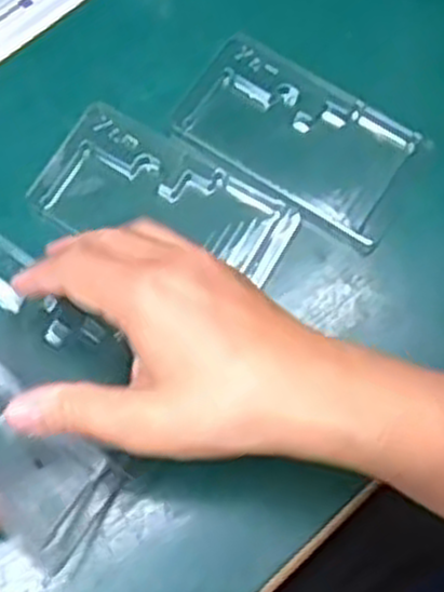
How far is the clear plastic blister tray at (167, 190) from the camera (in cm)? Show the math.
Edges: (54, 153), (277, 264)
Physical size ≈ 12.9 cm
Apparent size = √((277 - 54)² + (264 - 153)²) = 249 px
Focal length ≈ 860 px
Distance = focal length × physical size / apparent size = 860 × 12.9 / 249 = 44.6 cm
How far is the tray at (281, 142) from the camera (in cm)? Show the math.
Edges: (188, 91), (387, 216)
Physical size ≈ 12.5 cm
Apparent size = √((387 - 188)² + (216 - 91)²) = 235 px
Distance = focal length × physical size / apparent size = 860 × 12.5 / 235 = 45.7 cm
